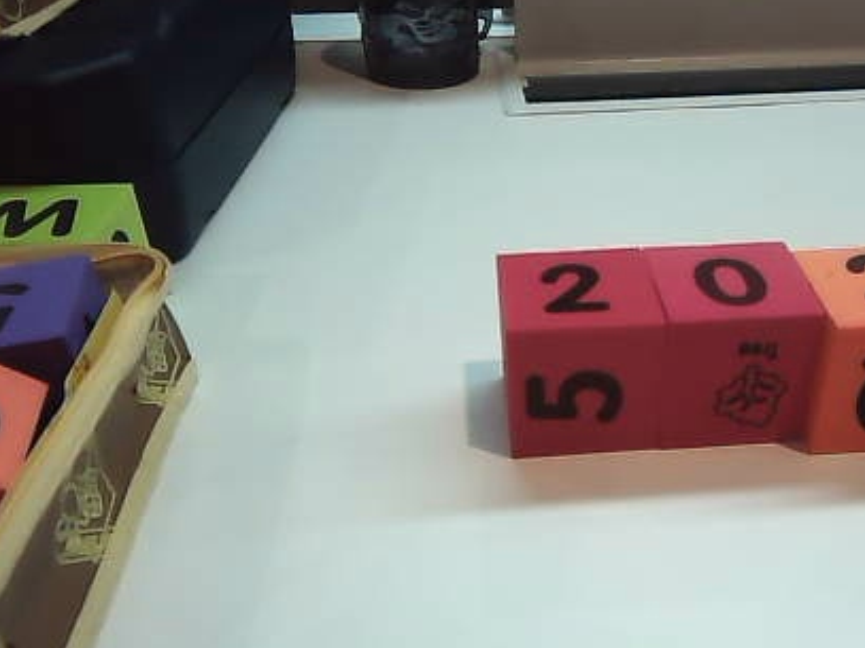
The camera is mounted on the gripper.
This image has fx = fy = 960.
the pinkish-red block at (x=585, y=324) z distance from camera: 29.6 centimetres
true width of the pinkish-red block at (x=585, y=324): 4.9 centimetres
